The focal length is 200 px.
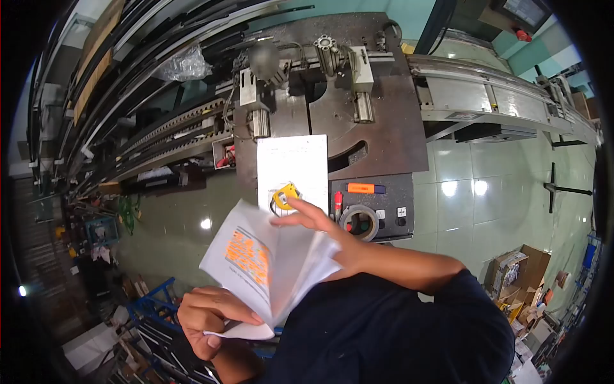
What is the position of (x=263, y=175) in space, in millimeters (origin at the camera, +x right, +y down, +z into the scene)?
(-133, -53, 571)

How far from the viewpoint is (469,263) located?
1.295 meters

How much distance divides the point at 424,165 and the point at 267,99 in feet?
1.710

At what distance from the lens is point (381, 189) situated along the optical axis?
0.549m

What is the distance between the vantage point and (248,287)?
0.156 metres

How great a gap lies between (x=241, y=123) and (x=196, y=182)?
1.427 m

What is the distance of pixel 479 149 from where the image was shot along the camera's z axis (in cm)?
116.9

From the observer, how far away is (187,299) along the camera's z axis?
7.39 inches

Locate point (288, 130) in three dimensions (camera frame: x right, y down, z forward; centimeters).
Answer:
(-6.0, -18.6, 56.1)

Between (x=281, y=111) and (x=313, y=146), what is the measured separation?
15.4cm

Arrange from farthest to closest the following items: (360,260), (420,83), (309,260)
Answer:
1. (420,83)
2. (360,260)
3. (309,260)

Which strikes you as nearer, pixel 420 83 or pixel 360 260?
pixel 360 260

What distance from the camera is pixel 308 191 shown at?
22.13 inches

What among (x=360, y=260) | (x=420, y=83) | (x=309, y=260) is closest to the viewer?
(x=309, y=260)

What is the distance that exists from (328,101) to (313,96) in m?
0.153

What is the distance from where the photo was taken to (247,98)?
1.544ft

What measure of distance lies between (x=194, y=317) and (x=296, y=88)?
601 mm

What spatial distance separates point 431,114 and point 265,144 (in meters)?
0.552

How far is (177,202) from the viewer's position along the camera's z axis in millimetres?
1821

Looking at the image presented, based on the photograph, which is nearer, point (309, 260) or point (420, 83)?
point (309, 260)

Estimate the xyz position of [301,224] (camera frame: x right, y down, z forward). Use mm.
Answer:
(-10, 49, 304)

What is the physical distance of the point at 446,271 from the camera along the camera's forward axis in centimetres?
28.8
